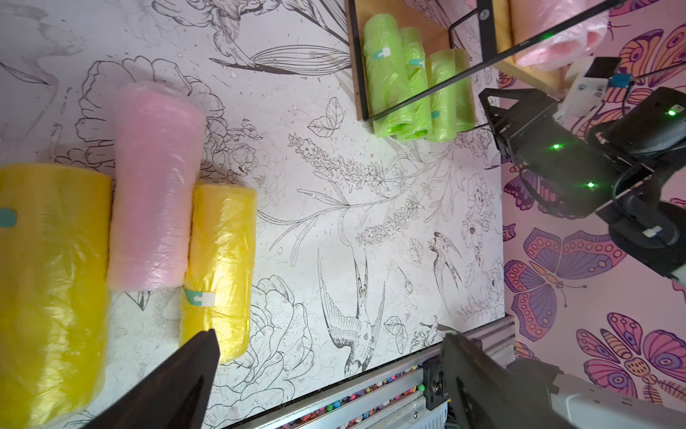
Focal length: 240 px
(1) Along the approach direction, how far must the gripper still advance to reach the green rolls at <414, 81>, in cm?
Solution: 31.7 cm
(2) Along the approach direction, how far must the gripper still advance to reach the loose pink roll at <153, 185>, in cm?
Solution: 9.6 cm
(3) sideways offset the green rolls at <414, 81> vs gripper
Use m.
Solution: 0.116 m right
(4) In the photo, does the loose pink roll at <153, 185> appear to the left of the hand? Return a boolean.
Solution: true
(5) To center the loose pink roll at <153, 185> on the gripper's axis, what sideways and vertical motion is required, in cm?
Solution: 12.5 cm left / 2.6 cm up
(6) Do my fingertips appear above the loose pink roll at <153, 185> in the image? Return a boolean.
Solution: false
